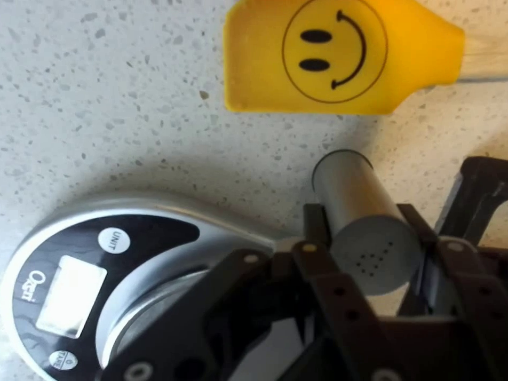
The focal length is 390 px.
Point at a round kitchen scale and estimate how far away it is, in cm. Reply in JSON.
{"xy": [110, 259], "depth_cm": 20.4}
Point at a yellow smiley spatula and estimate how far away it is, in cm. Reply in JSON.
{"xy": [331, 54], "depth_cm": 18.4}
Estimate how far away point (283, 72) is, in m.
0.188
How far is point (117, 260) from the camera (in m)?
0.205
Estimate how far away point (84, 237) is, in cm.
19.8
